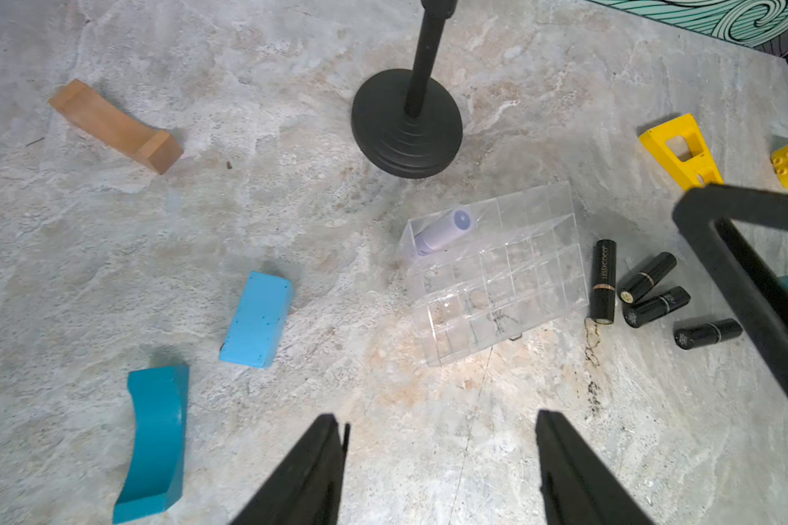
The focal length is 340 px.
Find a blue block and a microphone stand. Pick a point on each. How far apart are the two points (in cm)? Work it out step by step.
Blue block: at (257, 319), depth ≈ 23.2 cm
Microphone stand: at (407, 137), depth ≈ 32.3 cm
Difference in the image plane ≈ 16.9 cm
Depth difference = 32.3 - 23.2 = 9.1 cm
Total distance = sqrt(difference in the image plane^2 + depth difference^2) = sqrt(16.9^2 + 9.1^2) = 19.2 cm
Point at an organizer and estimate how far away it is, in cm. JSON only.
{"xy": [491, 277], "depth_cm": 32.1}
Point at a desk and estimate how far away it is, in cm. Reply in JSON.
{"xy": [196, 22], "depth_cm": 32.0}
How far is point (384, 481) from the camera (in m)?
0.249
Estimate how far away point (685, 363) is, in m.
0.356
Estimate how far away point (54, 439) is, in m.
0.208
